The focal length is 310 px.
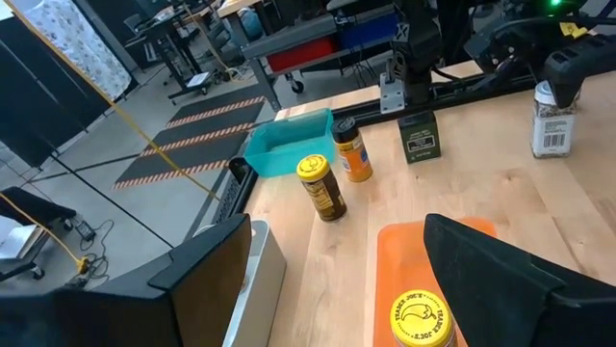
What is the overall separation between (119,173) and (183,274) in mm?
3701

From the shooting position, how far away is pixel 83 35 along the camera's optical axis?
489.7 centimetres

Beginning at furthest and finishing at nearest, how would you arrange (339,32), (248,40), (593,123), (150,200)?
(150,200)
(248,40)
(339,32)
(593,123)

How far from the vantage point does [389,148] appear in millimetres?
600

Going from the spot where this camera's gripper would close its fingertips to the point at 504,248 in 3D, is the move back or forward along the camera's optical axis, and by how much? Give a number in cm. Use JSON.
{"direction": "back", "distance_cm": 3.3}

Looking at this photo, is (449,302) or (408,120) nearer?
(449,302)

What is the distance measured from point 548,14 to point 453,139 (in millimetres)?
247

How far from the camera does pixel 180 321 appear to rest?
61 mm

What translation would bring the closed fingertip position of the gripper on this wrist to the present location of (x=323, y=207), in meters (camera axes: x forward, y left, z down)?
(0.385, -0.011, 0.030)

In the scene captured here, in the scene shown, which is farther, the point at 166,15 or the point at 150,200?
the point at 166,15

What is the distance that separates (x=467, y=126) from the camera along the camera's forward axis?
566 mm

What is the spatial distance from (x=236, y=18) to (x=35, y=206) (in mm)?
2153

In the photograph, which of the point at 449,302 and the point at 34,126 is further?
the point at 34,126

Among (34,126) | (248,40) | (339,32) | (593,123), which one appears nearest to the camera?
(593,123)

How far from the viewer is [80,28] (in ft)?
16.00

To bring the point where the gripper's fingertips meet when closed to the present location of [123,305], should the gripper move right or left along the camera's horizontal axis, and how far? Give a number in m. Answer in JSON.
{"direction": "left", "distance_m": 0.038}

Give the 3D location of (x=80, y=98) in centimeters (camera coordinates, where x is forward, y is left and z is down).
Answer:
(453.4, 338.1, -114.1)

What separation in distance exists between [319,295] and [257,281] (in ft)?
0.29

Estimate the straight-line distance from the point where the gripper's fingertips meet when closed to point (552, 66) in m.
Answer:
0.34

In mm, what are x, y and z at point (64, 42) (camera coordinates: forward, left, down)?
(4627, 3683, -2003)

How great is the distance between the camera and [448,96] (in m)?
0.63

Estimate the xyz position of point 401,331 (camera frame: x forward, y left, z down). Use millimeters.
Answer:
(247, -73, 123)

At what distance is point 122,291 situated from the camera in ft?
0.19

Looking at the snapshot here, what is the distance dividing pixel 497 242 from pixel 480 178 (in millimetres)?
443

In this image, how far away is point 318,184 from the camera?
0.47m

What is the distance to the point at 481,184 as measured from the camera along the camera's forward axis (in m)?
0.46

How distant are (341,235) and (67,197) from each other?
3787 millimetres
